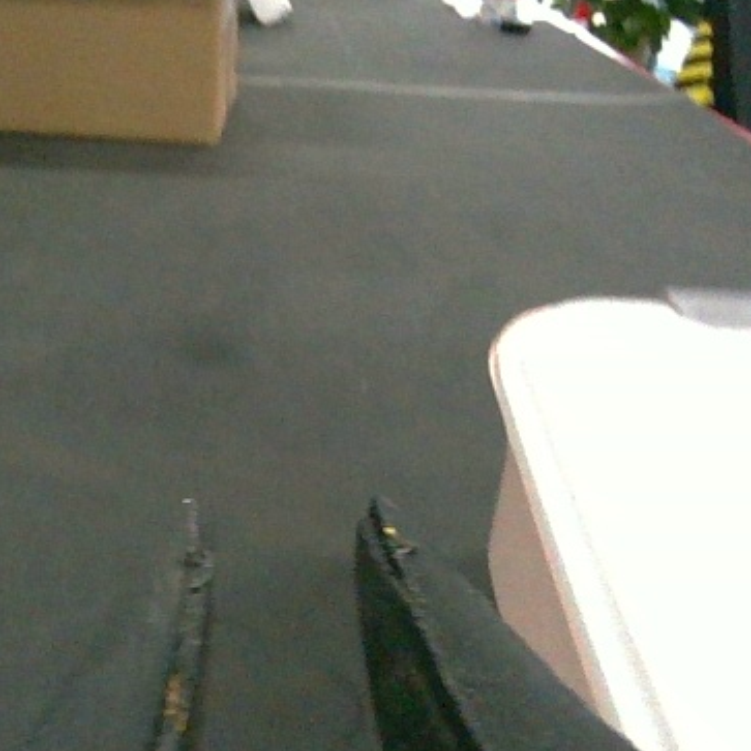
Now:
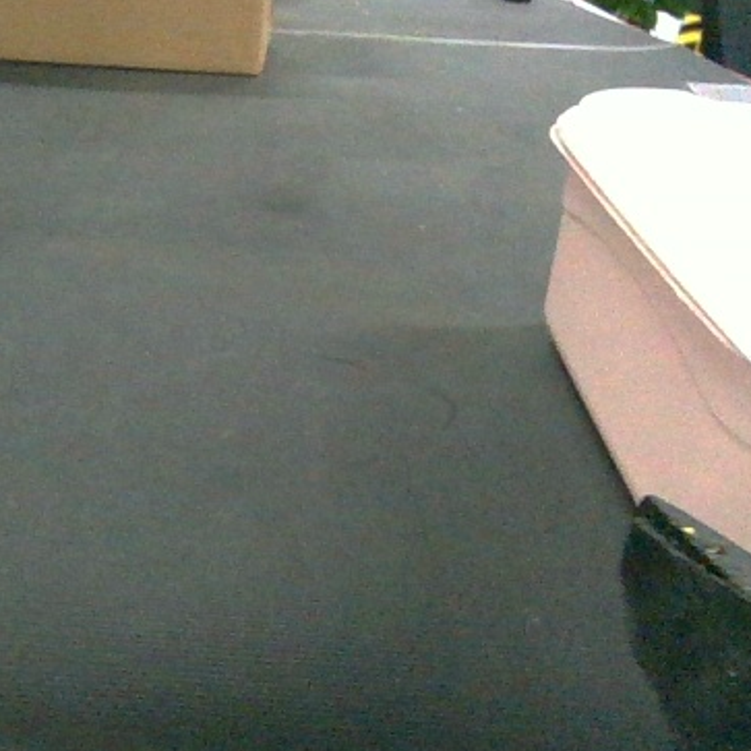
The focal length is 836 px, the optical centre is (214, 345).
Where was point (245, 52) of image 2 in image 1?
[200, 120]
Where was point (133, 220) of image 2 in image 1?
[24, 375]
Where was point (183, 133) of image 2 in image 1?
[111, 234]
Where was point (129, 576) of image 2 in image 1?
out of view
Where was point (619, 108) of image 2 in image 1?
[568, 352]
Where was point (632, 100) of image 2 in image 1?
[586, 335]
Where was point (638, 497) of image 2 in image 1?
out of view
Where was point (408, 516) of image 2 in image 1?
out of view
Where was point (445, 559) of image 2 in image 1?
out of view
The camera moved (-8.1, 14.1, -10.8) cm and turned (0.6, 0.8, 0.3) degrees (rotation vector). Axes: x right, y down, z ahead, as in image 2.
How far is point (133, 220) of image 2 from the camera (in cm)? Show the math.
Same point in image 1: (24, 375)
Lens distortion: small
With the camera's turn undone = (24, 375) rotated by (-0.6, -0.8, -0.3) degrees = (12, 385)
Shift in y = 385 - 220 = 165 px
Pixels from centre = 385 - 345 = 40 px
Depth = (focal length * move down - pixels from centre * move ahead) / shift = (836 * 14.1 - 40 * (-10.8)) / 165 = (11787.6 - (-432)) / 165 = 12219.6 / 165 = 74.1 cm
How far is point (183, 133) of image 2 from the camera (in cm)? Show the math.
Same point in image 1: (111, 234)
Lens distortion: small
With the camera's turn undone = (111, 234) rotated by (-0.6, -0.8, -0.3) degrees = (99, 243)
Shift in y = 243 - 133 = 110 px
Pixels from centre = 243 - 345 = -102 px
Depth = (focal length * move down - pixels from centre * move ahead) / shift = (836 * 14.1 - (-102) * (-10.8)) / 110 = (11787.6 - 1101.6) / 110 = 10686 / 110 = 97.1 cm
